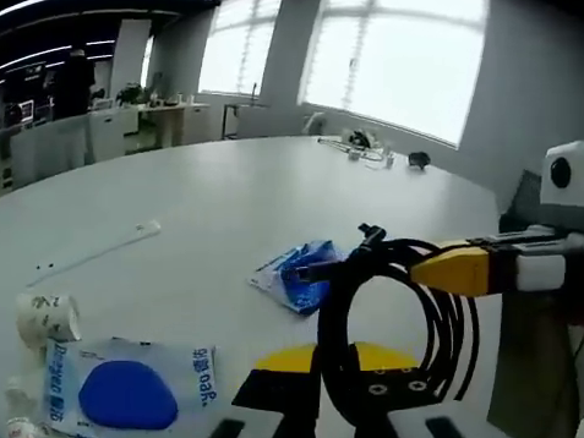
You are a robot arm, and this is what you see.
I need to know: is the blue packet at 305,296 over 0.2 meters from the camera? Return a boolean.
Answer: True
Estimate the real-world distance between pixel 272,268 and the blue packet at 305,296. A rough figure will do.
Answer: About 0.08 meters
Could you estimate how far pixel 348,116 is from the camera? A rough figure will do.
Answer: About 2.32 meters
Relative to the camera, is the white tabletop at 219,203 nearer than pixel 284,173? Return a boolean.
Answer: True
